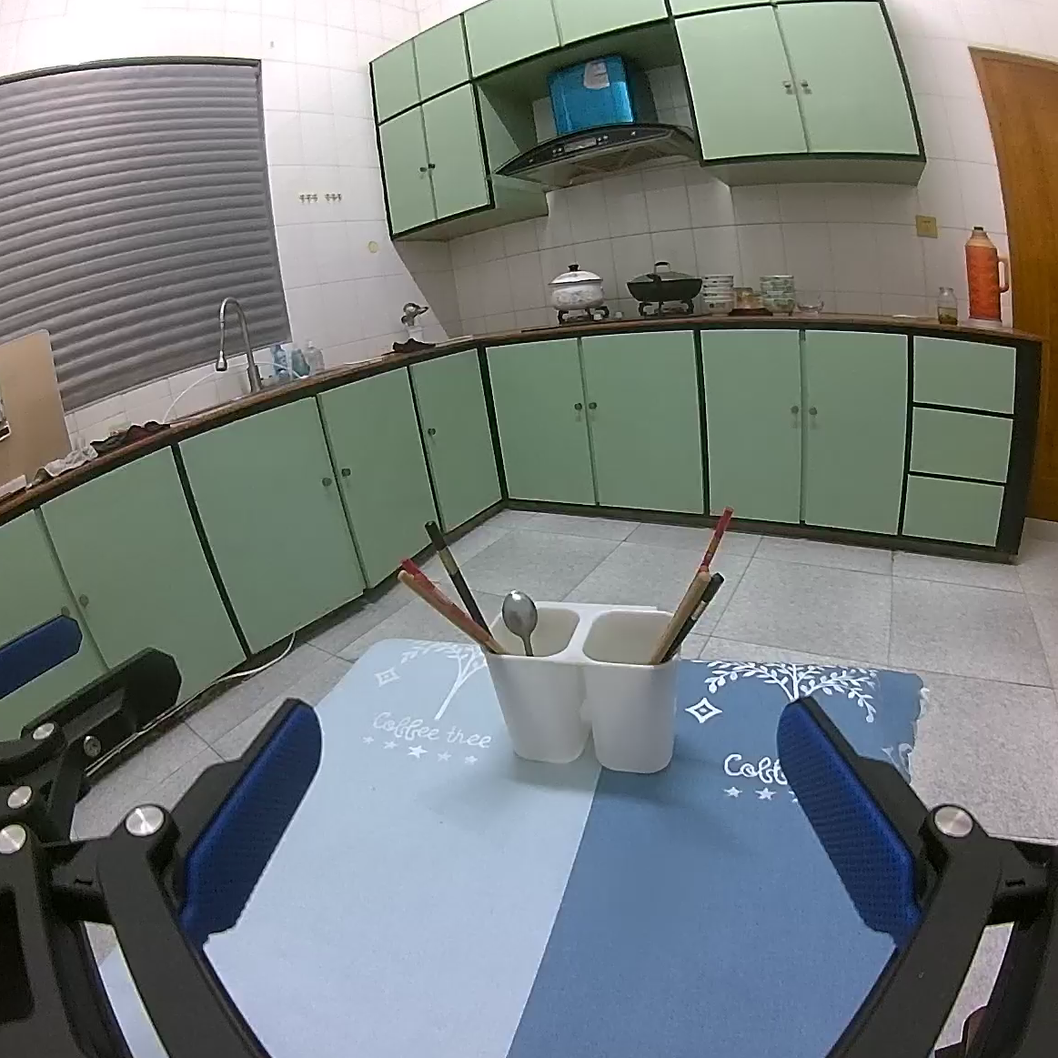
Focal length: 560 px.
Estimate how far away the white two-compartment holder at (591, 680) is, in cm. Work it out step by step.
Real span ≈ 14.1 cm
Opposite edges: (492, 680), (674, 692)
Span in pixels = √((674 − 492)² + (692 − 680)²) = 182 px
Depth = focal length × real span ÷ span in pixels = 560 × 14.1 ÷ 182 = 43.4 cm
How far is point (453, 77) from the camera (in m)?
1.788
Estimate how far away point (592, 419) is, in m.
2.143
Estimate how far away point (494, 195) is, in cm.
202.8
